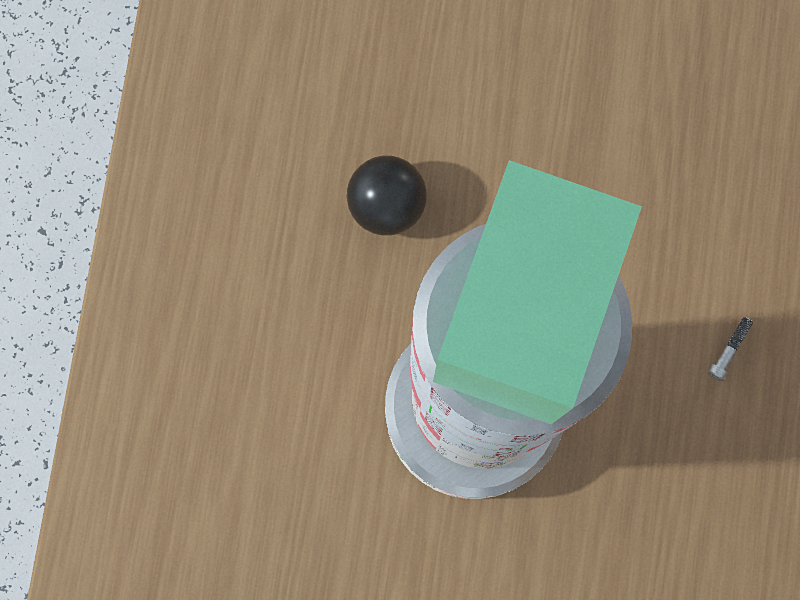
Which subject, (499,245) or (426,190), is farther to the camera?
(426,190)

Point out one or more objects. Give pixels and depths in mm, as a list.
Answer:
- bolt (730, 350): 696 mm
- ball (386, 195): 677 mm

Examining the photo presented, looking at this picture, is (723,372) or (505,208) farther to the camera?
(723,372)

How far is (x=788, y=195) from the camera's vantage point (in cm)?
71.7

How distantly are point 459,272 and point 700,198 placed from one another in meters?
0.32

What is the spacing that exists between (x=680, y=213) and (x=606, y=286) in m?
0.36

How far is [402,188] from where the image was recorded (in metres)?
0.68

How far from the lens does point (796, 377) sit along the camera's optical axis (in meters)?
0.70

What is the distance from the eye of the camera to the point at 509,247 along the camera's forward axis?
14.67 inches

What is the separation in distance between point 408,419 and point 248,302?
106 millimetres

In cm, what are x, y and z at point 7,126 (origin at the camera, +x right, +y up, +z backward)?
(-43.5, 19.2, -158.2)

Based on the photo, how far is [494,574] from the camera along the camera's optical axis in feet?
2.25

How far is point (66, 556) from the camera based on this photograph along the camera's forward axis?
0.69m

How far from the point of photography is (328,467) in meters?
0.69

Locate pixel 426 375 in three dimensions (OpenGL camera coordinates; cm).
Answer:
(0.8, -2.3, -42.5)

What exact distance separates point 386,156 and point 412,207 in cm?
2.9

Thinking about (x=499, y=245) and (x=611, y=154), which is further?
(x=611, y=154)

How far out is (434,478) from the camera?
0.66 meters
